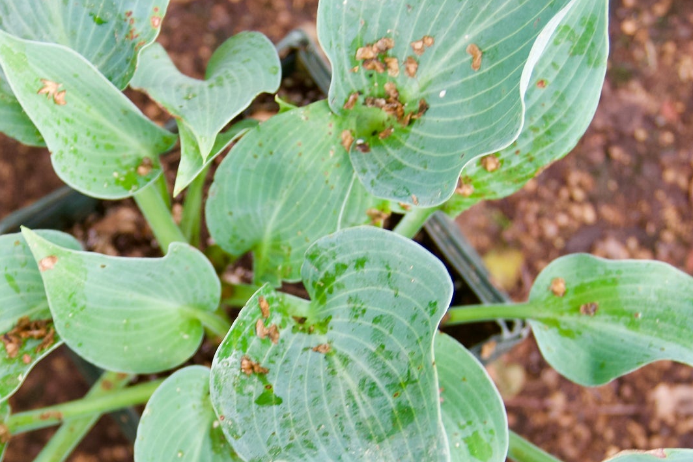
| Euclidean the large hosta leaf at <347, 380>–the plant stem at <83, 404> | 10.8 centimetres |
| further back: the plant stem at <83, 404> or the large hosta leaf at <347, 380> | the plant stem |
